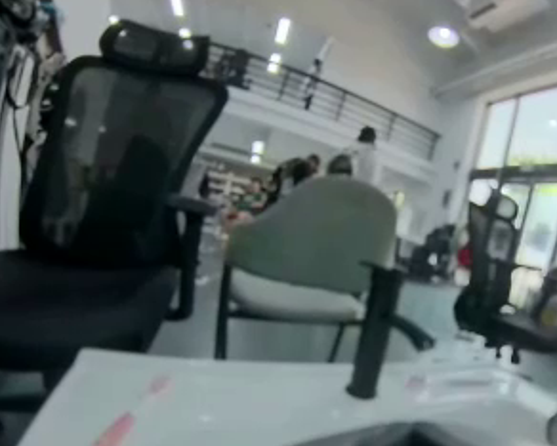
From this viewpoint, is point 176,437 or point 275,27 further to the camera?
point 275,27

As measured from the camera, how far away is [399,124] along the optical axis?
19.334 feet

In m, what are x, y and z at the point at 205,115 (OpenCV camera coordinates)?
(-0.225, -0.314, 0.908)

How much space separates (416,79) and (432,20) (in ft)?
4.34

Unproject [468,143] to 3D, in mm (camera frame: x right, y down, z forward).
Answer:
(3667, -1821, 5031)

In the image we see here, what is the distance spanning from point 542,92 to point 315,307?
6.08m

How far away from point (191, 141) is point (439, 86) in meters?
6.86

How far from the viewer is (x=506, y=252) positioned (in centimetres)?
120.0

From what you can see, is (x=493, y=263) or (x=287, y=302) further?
(x=493, y=263)

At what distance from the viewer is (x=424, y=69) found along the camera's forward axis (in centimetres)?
572.4

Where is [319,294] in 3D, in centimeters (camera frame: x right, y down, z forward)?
(12.8, 23.6, 95.1)

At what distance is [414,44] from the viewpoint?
5556mm

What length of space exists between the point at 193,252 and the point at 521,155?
5696mm

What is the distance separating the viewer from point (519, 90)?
4199 millimetres

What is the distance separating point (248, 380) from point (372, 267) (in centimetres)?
20.6

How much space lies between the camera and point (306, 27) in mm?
5603

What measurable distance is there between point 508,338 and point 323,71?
5.97 meters

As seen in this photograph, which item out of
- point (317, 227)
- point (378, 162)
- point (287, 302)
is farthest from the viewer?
point (378, 162)

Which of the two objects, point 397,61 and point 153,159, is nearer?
point 153,159

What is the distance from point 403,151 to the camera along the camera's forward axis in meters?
5.82

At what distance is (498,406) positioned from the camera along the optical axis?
277 mm

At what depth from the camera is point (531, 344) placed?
2.773 ft

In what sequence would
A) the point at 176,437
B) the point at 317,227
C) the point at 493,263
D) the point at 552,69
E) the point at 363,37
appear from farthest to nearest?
the point at 363,37 > the point at 552,69 > the point at 493,263 > the point at 317,227 > the point at 176,437
